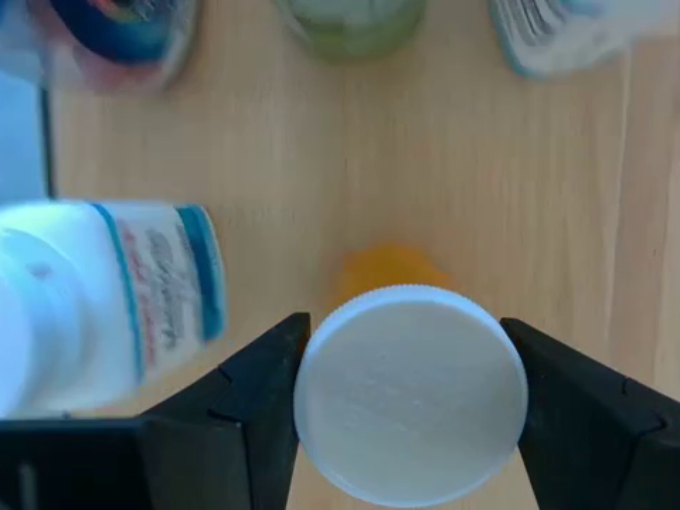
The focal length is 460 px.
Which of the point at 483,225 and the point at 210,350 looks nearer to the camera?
the point at 483,225

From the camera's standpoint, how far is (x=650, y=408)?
0.199 feet

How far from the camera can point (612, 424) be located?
5.9 cm

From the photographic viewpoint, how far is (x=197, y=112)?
6.59 inches

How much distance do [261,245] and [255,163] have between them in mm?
29

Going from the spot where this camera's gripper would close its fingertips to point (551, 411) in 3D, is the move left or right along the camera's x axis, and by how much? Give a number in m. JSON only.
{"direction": "right", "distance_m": 0.019}

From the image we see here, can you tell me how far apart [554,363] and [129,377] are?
0.315ft

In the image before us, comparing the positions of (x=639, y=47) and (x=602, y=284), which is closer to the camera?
(x=602, y=284)

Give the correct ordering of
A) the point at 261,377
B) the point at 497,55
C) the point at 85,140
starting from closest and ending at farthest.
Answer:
the point at 261,377
the point at 497,55
the point at 85,140

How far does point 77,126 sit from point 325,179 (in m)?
0.094

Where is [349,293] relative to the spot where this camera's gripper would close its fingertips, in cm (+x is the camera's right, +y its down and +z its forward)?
(-1.4, -0.6, 5.7)

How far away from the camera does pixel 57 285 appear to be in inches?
3.78

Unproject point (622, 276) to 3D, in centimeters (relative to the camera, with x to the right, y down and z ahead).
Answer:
(12.1, 0.9, 18.9)

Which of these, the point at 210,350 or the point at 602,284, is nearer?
the point at 602,284

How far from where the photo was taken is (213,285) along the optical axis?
0.157m

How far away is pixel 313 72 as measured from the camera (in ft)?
0.525

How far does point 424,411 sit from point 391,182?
0.092m

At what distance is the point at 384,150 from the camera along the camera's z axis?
159mm

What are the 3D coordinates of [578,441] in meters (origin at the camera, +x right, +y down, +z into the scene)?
(0.037, 0.029, 0.067)

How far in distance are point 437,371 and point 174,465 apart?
0.056 meters

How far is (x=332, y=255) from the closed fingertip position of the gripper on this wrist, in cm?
6.3

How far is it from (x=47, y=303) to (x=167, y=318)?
0.039m

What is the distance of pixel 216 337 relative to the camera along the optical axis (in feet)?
0.575

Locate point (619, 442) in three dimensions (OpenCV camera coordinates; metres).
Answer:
(0.037, 0.025, 0.058)

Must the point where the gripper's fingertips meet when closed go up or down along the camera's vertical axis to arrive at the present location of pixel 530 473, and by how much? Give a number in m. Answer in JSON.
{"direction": "down", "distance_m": 0.021}

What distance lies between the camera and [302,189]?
165mm

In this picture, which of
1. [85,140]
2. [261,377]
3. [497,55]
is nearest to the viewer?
[261,377]
